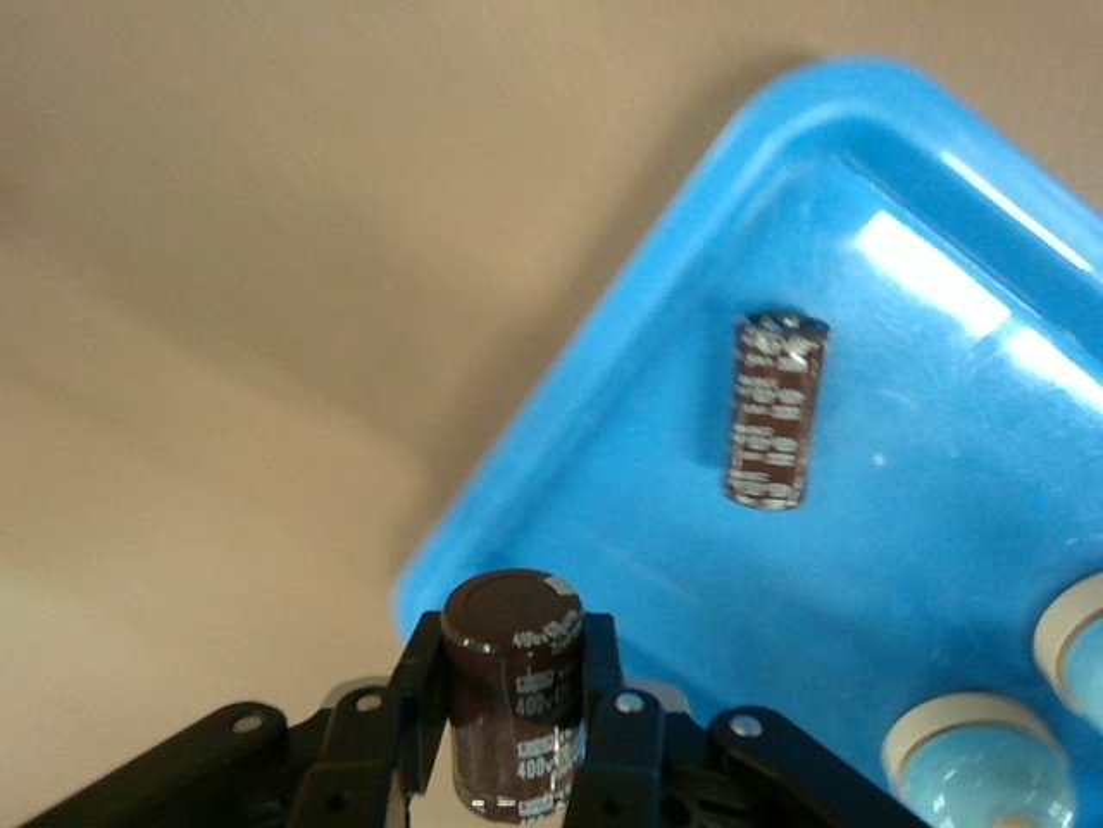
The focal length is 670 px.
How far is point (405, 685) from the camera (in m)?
0.126
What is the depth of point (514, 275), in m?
0.235
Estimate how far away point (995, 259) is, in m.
0.201
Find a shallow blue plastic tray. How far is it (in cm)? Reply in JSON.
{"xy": [855, 202], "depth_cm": 20.8}
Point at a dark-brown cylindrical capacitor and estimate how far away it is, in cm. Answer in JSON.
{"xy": [779, 345], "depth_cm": 19.9}
